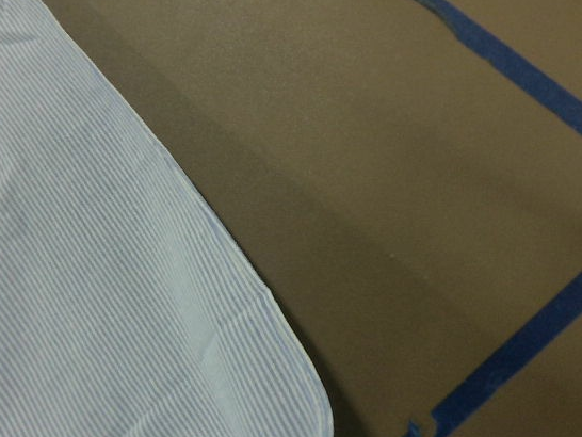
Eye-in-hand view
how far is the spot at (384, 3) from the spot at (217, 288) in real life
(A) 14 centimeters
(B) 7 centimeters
A
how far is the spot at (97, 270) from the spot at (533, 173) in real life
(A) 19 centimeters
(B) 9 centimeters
A
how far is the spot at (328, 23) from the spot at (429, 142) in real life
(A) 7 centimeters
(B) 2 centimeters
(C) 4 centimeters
A
